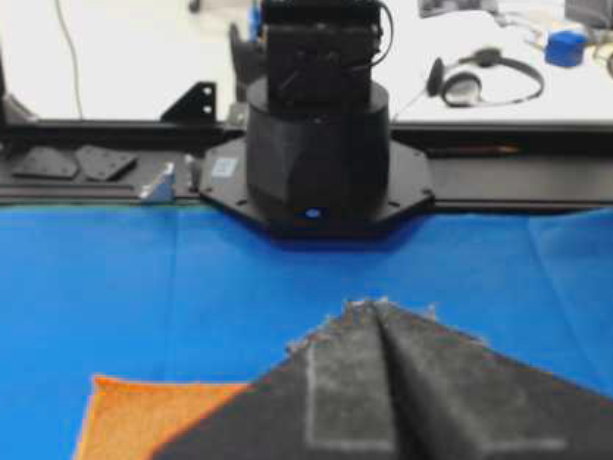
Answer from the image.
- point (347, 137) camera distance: 27.7 inches
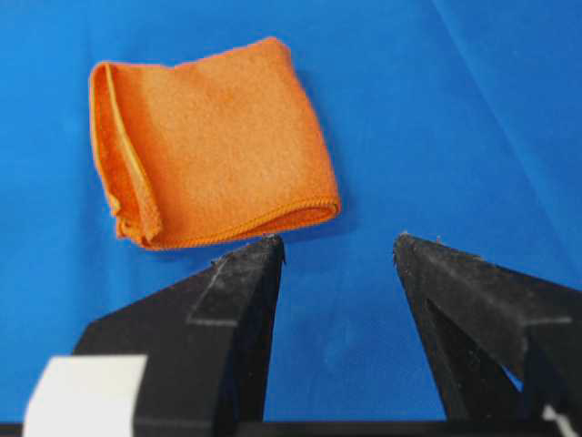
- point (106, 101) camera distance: 15.9 inches
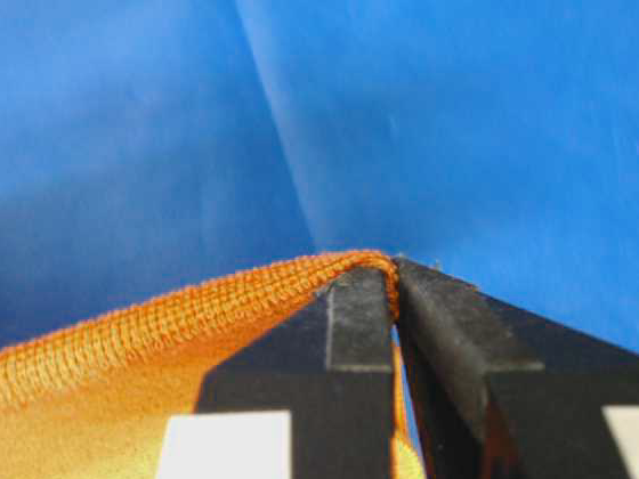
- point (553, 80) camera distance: 11.1 inches
